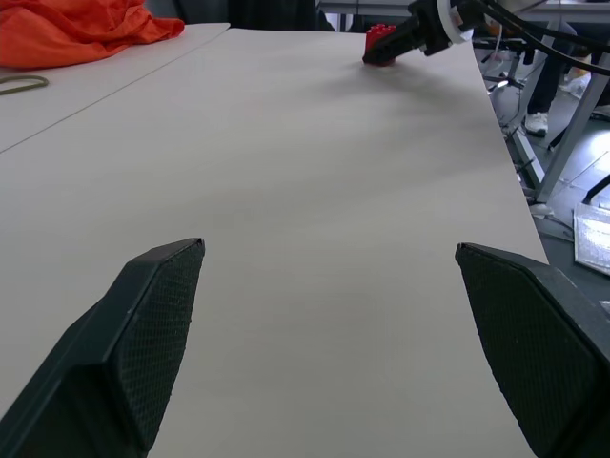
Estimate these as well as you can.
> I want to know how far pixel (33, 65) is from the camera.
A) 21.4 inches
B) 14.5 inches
A
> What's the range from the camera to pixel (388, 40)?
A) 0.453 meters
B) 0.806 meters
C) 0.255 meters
A
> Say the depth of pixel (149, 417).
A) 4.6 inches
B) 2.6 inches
B
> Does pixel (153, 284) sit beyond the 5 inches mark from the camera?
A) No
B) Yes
A
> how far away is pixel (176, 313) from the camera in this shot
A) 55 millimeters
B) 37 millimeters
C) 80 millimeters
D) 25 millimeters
C
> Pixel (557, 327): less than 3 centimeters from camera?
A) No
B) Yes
A
